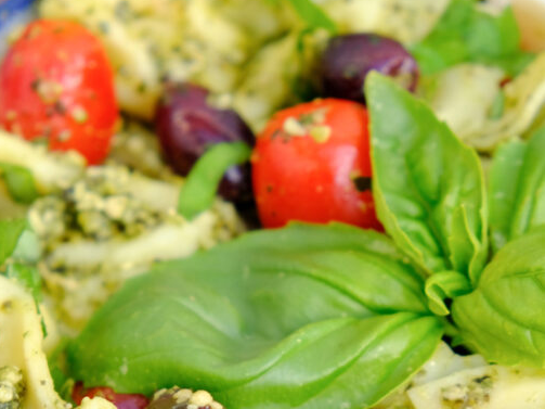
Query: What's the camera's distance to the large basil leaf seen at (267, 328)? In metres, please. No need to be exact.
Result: About 0.26 meters from the camera.
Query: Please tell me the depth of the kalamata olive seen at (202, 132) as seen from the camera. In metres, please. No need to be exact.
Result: Its depth is about 0.29 meters.
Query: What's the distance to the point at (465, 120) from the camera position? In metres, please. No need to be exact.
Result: It's roughly 0.29 meters from the lens.
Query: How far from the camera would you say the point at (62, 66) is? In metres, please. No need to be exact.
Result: It's roughly 0.29 meters from the lens.
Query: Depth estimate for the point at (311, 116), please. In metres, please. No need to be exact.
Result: About 0.27 meters.
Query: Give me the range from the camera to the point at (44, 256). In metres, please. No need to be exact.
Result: It's about 0.28 meters away.
